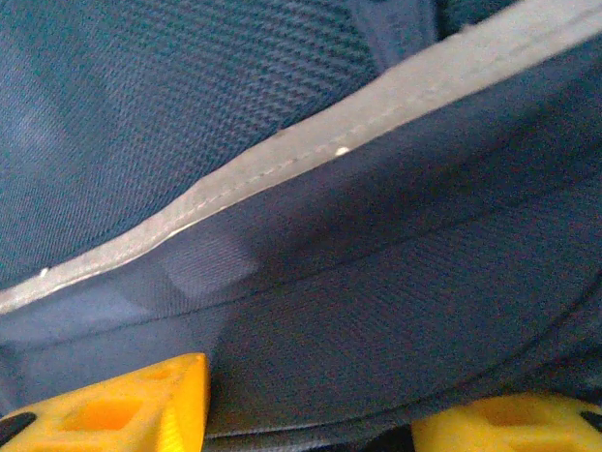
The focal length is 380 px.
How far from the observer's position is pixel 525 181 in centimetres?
7.3

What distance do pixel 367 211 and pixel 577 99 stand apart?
0.041 metres

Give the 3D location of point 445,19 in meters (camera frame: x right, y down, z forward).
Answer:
(0.026, -0.037, 0.067)

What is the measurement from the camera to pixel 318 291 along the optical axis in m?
0.091

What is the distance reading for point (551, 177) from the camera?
7.2cm

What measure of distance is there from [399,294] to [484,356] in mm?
20

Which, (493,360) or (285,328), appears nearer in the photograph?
(493,360)

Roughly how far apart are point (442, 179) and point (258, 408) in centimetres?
6.6

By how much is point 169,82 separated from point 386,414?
0.086 m

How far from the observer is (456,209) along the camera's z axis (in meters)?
0.078

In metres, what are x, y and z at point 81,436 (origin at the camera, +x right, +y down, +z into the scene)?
(-0.034, 0.033, 0.058)

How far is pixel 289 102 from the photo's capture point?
0.080 metres

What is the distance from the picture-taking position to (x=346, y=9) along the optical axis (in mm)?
72

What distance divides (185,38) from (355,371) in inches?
3.25

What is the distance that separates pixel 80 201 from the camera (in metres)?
0.106

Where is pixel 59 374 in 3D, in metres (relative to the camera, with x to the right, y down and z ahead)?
(-0.081, 0.050, 0.127)

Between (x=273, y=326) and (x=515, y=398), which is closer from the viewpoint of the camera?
(x=515, y=398)

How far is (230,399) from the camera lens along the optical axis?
91 mm

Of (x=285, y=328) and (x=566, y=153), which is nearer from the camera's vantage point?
(x=566, y=153)

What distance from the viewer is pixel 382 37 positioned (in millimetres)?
71

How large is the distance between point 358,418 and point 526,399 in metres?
0.033
